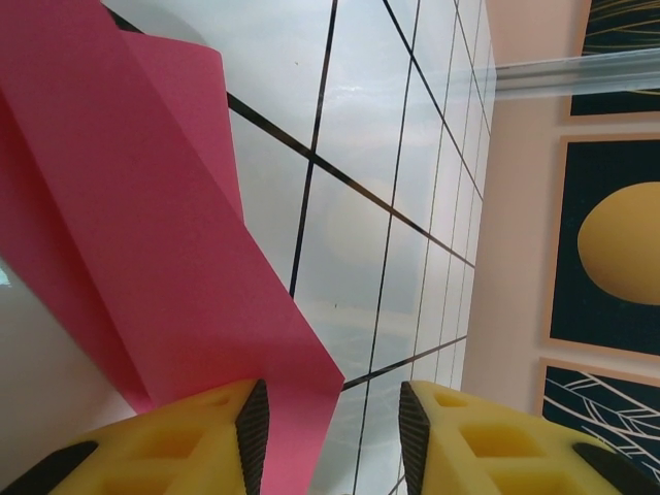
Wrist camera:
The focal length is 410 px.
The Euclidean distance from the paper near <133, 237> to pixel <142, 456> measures 42 mm.
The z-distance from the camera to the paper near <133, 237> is 85 mm.
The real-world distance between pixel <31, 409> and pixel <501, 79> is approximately 750 mm.
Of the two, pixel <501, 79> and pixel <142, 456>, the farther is pixel <501, 79>.
